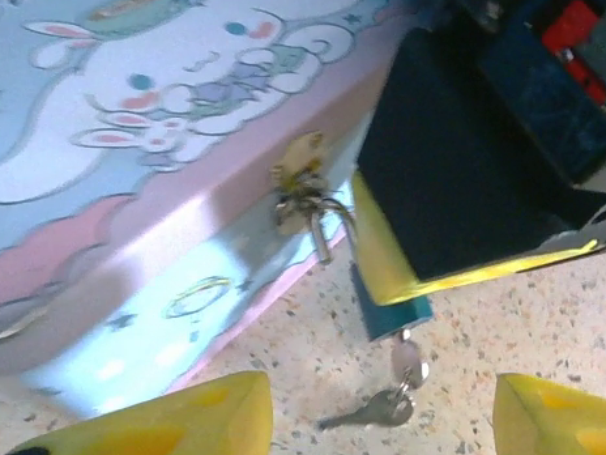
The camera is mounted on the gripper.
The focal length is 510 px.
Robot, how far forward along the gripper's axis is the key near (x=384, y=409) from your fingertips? 4.9 centimetres
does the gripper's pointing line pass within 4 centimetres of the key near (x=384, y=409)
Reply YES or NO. NO
